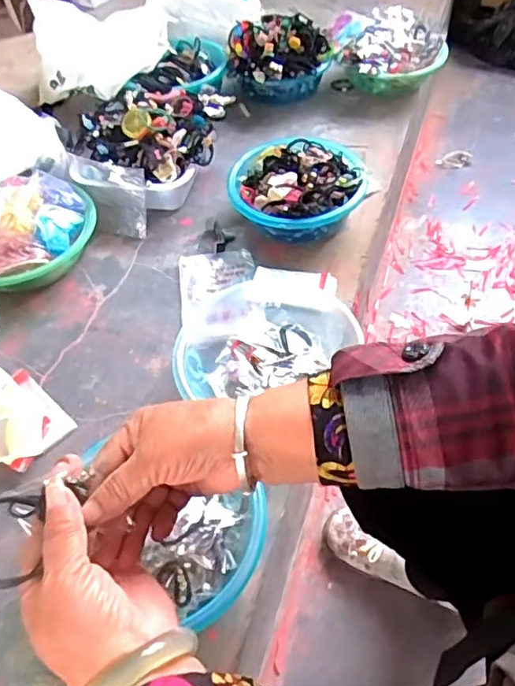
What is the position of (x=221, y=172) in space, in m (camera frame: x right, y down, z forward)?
(-0.068, -0.337, 1.095)

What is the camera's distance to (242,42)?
1.125 metres

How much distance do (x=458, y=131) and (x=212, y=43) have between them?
0.685 meters

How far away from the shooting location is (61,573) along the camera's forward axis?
313 millimetres

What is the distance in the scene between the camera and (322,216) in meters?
0.844

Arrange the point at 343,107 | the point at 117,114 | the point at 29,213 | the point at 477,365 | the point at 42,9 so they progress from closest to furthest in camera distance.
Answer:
the point at 477,365
the point at 29,213
the point at 117,114
the point at 42,9
the point at 343,107

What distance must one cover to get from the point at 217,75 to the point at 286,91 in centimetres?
15.6

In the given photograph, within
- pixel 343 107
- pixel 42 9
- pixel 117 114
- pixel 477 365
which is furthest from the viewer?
pixel 343 107

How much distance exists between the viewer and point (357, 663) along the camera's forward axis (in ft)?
2.376

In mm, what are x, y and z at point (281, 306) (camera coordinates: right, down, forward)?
(37, -54, 814)

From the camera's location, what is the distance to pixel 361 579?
0.785 m

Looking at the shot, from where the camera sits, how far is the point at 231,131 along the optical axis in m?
1.136

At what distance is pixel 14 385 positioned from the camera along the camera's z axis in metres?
0.759

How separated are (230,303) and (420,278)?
18.25 inches

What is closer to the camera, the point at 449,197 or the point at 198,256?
the point at 198,256

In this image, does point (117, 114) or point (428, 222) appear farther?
point (428, 222)

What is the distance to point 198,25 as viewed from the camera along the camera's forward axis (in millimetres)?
1272

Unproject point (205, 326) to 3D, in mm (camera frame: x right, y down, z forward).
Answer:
(-75, -25, 826)

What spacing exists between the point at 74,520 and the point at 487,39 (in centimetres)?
175.9

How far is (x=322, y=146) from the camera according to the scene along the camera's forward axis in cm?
94.8

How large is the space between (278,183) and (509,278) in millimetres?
521

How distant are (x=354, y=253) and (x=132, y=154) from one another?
41.5cm

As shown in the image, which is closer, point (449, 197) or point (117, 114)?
point (117, 114)
